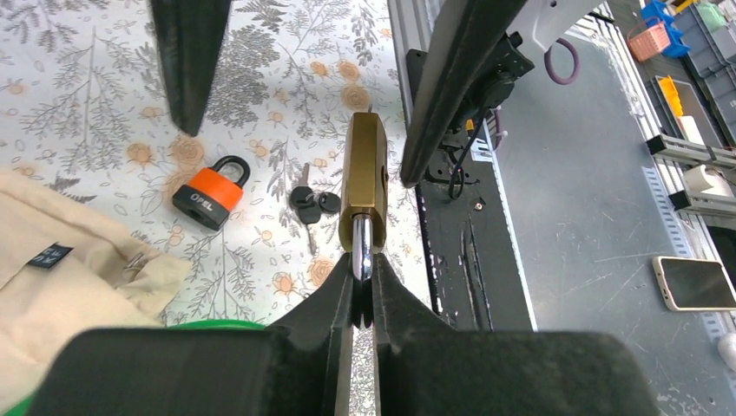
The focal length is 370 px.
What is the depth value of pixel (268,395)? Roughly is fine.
Roughly 3 cm.
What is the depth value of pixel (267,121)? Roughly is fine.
Roughly 39 cm.
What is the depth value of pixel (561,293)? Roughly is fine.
Roughly 46 cm.
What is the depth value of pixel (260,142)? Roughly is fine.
Roughly 38 cm.
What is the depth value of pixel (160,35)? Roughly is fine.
Roughly 10 cm.
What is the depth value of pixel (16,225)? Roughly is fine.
Roughly 24 cm.
